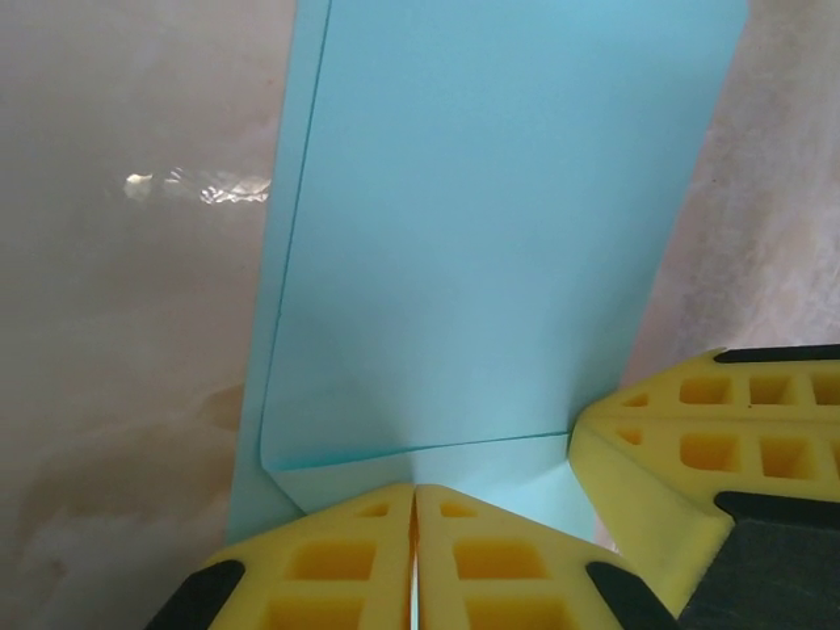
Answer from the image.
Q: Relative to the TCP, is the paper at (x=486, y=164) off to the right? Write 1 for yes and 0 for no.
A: 1
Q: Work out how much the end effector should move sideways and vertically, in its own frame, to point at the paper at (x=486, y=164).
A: right by 0.011 m; up by 0.058 m
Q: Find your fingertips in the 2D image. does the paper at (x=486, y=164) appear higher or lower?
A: higher
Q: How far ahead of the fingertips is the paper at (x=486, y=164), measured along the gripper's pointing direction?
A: 0.018 m
